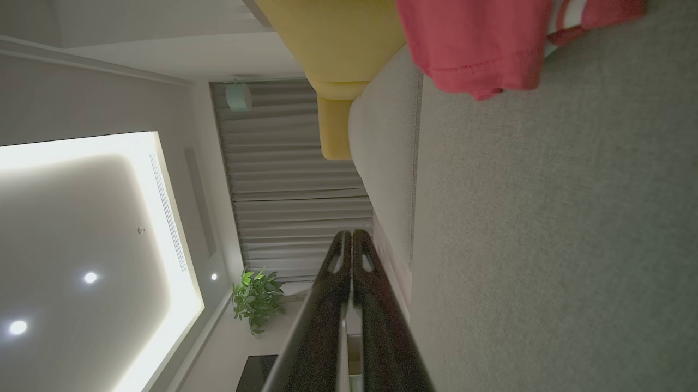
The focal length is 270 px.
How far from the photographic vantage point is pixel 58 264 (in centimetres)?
151.7

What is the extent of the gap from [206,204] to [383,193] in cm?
347.5

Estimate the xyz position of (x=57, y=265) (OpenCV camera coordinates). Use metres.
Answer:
(-1.734, 0.285, 1.516)

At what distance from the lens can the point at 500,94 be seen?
0.578ft

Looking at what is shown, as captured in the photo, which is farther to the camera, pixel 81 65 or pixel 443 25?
pixel 81 65

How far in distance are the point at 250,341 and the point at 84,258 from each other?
6.334 feet

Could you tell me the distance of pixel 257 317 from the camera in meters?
3.294

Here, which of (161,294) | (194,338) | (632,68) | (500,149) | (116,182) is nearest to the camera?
(632,68)

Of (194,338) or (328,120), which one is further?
(194,338)

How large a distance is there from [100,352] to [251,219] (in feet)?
7.638

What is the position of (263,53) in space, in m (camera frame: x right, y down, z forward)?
(-0.648, -1.239, 2.004)

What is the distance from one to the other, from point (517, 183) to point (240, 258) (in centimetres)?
426.0

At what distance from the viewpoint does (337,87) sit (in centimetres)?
160.6

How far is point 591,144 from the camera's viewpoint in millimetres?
117

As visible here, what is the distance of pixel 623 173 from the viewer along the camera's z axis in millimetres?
105

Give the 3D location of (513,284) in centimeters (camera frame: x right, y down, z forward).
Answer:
(10.6, 4.4, 17.3)

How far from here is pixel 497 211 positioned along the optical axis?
18.6cm

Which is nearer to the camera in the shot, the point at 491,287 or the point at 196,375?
the point at 491,287

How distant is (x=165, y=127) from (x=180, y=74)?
56.3 cm

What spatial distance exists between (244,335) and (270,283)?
0.669 m

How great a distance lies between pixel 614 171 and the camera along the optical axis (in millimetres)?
108

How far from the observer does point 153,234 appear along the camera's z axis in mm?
2566

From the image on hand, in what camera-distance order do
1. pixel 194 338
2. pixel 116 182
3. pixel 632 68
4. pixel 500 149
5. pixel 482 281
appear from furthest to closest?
pixel 194 338 → pixel 116 182 → pixel 482 281 → pixel 500 149 → pixel 632 68
